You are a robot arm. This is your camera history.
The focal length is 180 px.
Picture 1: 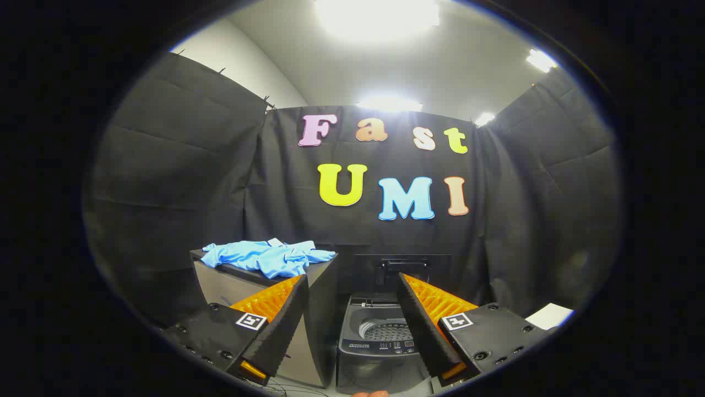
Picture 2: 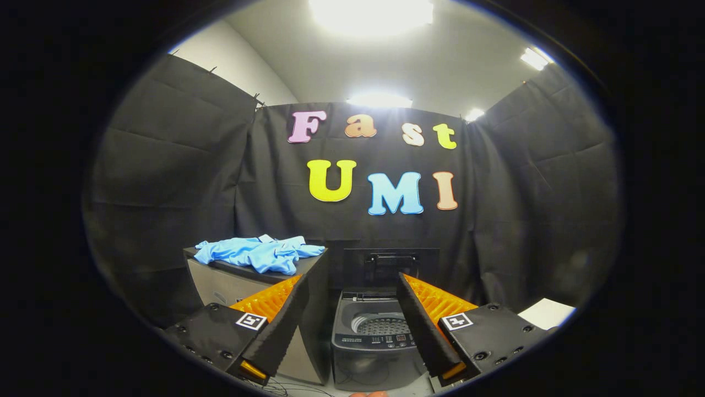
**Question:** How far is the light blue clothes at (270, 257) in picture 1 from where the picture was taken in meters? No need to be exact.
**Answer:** approx. 0.35m

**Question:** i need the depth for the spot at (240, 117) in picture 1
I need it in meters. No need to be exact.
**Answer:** approx. 0.88m

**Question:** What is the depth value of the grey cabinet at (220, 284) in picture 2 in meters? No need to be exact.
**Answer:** approx. 0.27m

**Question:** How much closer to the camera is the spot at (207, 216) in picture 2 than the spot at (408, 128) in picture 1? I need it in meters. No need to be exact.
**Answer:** 0.54m

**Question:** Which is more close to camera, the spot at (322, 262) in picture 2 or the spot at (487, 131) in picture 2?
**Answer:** the spot at (322, 262) in picture 2

